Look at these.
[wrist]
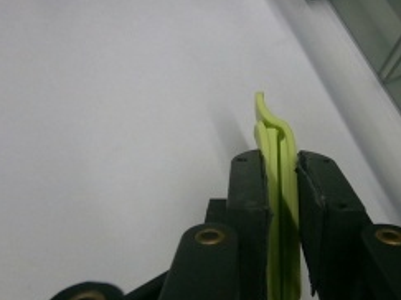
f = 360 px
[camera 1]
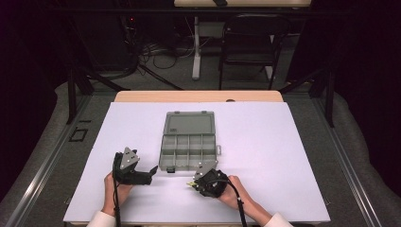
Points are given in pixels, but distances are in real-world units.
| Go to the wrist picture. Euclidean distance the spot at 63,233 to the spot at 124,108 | 5.0 cm |
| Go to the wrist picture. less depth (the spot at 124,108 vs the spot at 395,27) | the spot at 395,27 |
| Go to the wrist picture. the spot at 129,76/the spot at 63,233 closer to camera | the spot at 63,233 |
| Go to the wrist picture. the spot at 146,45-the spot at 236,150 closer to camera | the spot at 236,150 |
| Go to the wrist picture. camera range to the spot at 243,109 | 13.8 cm |
